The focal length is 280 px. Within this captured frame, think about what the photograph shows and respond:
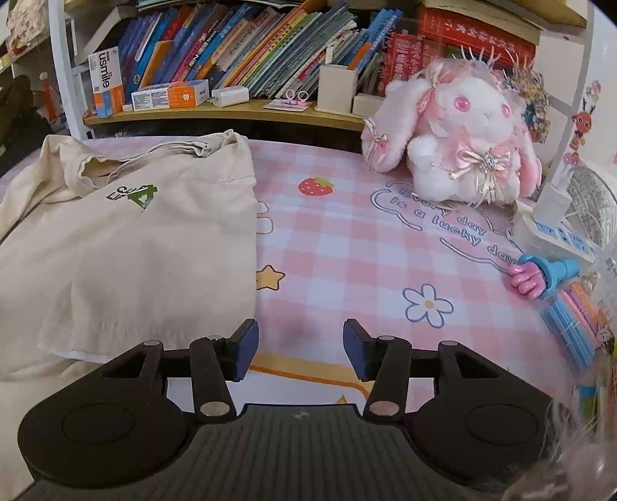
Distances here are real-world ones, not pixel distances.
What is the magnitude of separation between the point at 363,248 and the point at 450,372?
0.610 ft

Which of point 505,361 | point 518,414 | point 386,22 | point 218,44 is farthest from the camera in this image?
point 218,44

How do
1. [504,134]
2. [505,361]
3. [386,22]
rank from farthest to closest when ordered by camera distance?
[386,22], [504,134], [505,361]

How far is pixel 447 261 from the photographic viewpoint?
0.788 feet

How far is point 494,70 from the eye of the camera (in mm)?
282

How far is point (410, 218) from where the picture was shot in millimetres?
281

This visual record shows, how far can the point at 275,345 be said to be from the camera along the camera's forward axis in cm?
18.1

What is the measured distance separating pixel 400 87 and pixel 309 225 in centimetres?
21.2

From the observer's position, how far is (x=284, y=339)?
0.18 m

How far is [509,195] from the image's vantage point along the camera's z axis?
0.28 metres

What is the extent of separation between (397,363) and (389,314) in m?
0.13

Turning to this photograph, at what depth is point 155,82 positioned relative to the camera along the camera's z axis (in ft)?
1.46

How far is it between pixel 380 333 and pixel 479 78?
0.29 m

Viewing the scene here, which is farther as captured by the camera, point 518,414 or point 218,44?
point 218,44

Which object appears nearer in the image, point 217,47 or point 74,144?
point 74,144

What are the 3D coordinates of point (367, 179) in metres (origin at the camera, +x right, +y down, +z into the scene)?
(0.084, -0.092, 0.334)

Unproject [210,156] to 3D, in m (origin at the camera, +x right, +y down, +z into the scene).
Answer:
(-0.111, -0.126, 0.337)

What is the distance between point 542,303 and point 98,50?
822 millimetres

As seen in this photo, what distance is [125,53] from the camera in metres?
0.40

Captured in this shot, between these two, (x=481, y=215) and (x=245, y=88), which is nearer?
(x=481, y=215)

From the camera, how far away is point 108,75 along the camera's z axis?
38.5cm

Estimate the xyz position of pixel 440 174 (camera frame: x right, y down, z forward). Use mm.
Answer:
(152, -86, 271)

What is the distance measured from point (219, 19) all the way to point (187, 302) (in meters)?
0.45
